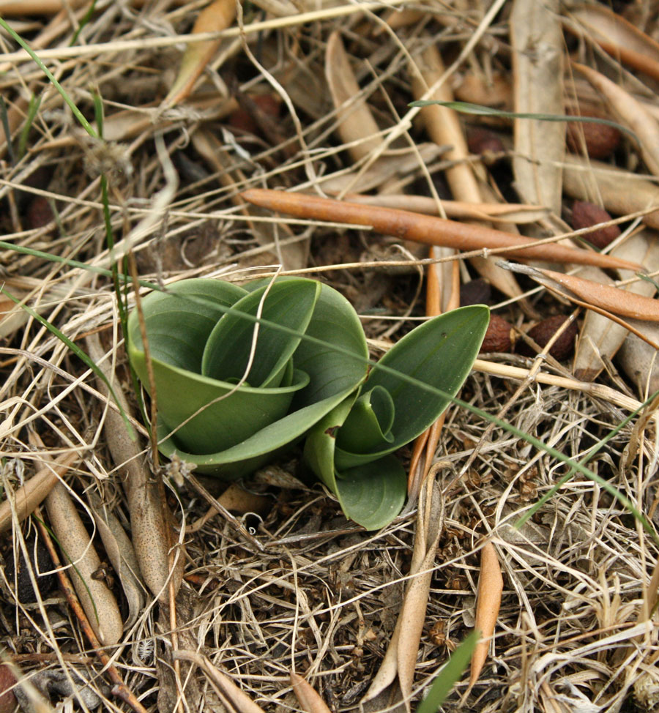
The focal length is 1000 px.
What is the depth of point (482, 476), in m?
0.189
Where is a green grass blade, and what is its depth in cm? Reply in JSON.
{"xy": [521, 114], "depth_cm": 19.2}
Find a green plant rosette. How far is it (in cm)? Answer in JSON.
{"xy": [297, 383], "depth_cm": 18.1}
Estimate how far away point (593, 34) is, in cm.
24.3
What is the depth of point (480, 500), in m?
0.187
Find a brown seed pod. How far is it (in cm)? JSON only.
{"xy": [592, 138], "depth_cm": 23.2}
